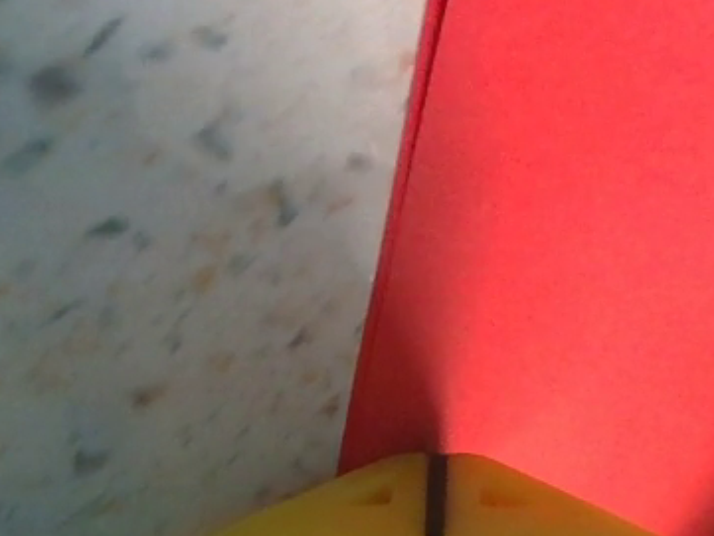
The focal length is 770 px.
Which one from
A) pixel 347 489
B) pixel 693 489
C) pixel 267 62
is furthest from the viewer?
pixel 693 489

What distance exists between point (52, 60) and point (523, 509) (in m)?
0.057

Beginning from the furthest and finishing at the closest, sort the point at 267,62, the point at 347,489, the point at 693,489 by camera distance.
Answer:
1. the point at 693,489
2. the point at 347,489
3. the point at 267,62

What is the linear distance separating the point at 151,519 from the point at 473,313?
0.038m

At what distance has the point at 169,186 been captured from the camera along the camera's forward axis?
62mm

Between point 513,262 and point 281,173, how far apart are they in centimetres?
3.1

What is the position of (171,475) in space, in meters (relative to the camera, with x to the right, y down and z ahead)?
(-0.017, 0.019, 0.075)

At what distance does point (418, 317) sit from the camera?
8.2cm

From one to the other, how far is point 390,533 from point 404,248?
27 millimetres

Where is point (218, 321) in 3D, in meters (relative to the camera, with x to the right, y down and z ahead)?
(-0.012, 0.005, 0.070)

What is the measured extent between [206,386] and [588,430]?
6.0 cm

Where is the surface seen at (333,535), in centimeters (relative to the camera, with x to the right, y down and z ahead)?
(-0.2, 2.4, 7.3)

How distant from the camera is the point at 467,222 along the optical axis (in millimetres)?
79

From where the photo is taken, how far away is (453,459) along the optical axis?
87 millimetres

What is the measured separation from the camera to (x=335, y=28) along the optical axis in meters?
0.063

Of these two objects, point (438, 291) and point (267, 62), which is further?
point (438, 291)

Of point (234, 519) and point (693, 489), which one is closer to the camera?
point (234, 519)

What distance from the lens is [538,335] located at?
93 mm

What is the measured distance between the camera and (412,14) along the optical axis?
66mm

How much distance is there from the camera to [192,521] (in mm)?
79

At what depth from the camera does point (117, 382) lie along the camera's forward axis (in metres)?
0.067
